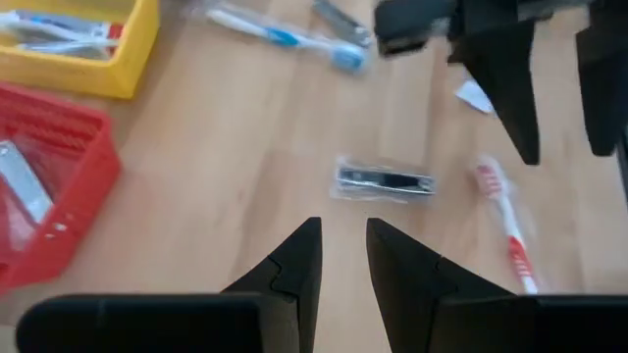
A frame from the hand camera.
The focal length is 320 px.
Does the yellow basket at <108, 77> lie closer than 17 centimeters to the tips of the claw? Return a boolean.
false

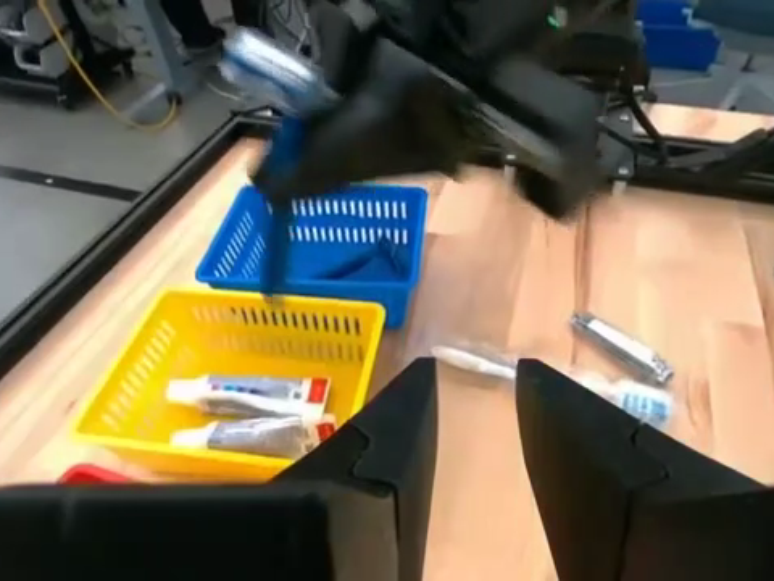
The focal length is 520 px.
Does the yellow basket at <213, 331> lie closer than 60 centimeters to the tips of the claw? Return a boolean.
true

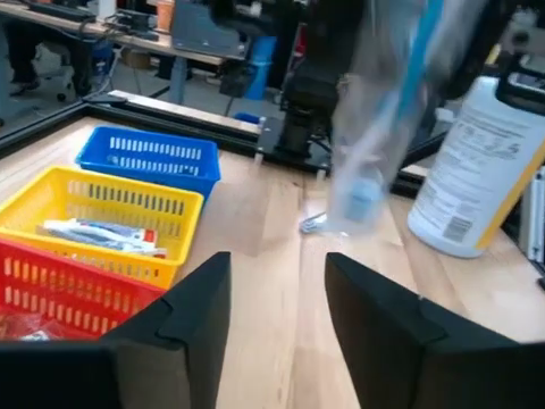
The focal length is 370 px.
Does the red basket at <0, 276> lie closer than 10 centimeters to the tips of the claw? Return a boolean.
false

